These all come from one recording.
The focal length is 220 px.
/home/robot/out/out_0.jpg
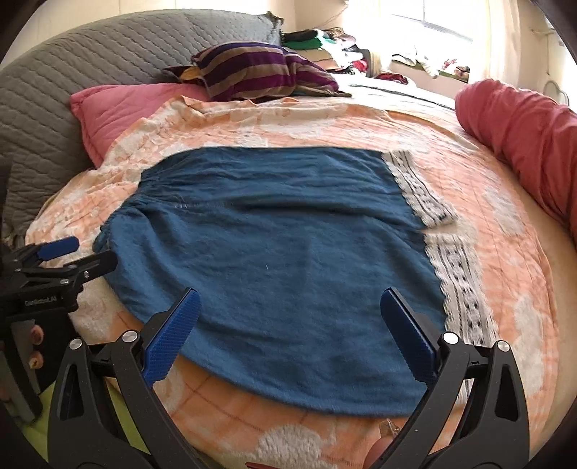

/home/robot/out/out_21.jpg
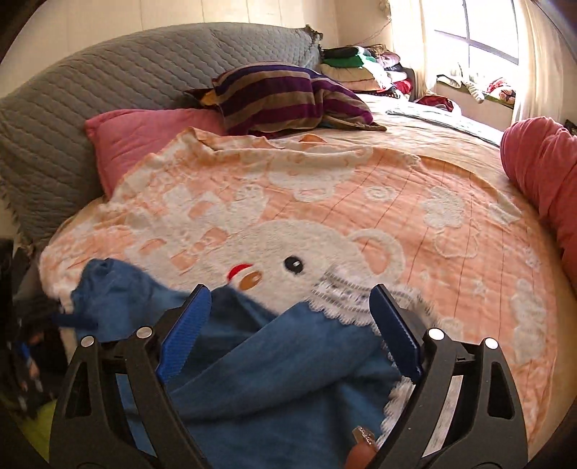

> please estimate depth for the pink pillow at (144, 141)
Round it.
53 cm
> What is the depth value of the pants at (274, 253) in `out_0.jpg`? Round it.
22 cm
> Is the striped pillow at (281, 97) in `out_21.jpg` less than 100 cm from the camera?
Yes
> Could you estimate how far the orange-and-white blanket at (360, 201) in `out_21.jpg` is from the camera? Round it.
39 cm
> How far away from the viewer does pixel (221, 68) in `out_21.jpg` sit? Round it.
81 cm
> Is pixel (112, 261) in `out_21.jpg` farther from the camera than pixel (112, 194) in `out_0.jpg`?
No
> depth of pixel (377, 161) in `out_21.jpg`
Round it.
48 cm
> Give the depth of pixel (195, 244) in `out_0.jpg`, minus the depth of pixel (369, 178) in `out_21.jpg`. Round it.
-21 cm
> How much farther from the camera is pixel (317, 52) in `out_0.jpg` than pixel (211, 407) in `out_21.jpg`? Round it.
122 cm
